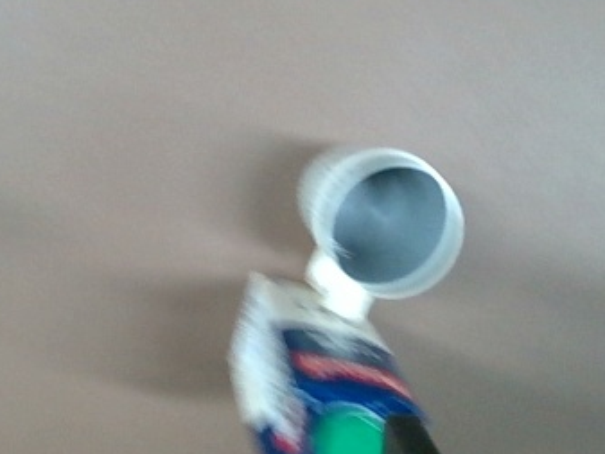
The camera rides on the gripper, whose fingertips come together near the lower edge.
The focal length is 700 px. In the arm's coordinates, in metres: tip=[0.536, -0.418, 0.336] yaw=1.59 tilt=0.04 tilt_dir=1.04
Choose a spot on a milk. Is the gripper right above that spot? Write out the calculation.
Milk: pixel (325, 433)
Going straight down, the gripper lands at: (194, 225)
Gap right in the picture ~ 0.063 m
Gap up in the picture ~ -0.074 m
Picture right, in the arm's axes = (cos(yaw), sin(yaw)) = (cos(1.59), sin(1.59)) = (-0.019, 1.000)
Picture up, in the arm's axes = (-sin(yaw), cos(yaw)) = (-1.000, -0.019)
Move = gap right * picture right + gap up * picture up = 0.063 * (-0.019, 1.000) + (-0.074) * (-1.000, -0.019) = (0.073, 0.064) m
Target = tip + move = (0.536, -0.418) + (0.073, 0.064) = (0.609, -0.354) m
Distance to move = sqrt(0.073**2 + 0.064**2) = 0.097 m
Lined up (within 0.02 m)? 0.097 >= 0.02, so no
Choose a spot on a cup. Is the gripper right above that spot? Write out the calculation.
Cup: pixel (381, 221)
Going straight down, the gripper lands at: (194, 225)
Gap right in the picture ~ 0.134 m
Gap up in the picture ~ 0.000 m
Picture right, in the arm's axes = (cos(yaw), sin(yaw)) = (cos(1.59), sin(1.59)) = (-0.019, 1.000)
Picture up, in the arm's axes = (-sin(yaw), cos(yaw)) = (-1.000, -0.019)
Move = gap right * picture right + gap up * picture up = 0.134 * (-0.019, 1.000) + 0.000 * (-1.000, -0.019) = (-0.003, 0.134) m
Target = tip + move = (0.536, -0.418) + (-0.003, 0.134) = (0.533, -0.284) m
Distance to move = sqrt((-0.003)**2 + 0.134**2) = 0.134 m
Lined up (within 0.02 m)? 0.134 >= 0.02, so no
